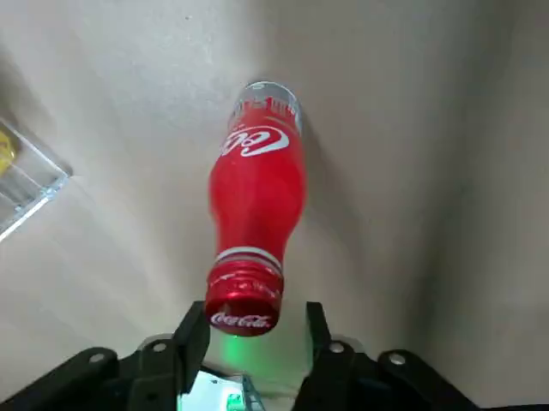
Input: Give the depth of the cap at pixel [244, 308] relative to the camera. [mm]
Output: 111 millimeters
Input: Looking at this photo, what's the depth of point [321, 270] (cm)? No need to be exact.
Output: 37 centimeters
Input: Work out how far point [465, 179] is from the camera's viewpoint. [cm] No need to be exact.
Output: 29 centimeters
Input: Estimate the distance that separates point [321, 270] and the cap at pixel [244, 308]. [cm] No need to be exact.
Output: 26 centimeters
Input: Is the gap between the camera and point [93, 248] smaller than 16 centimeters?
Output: No
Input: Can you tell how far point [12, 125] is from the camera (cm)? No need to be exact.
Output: 28 centimeters
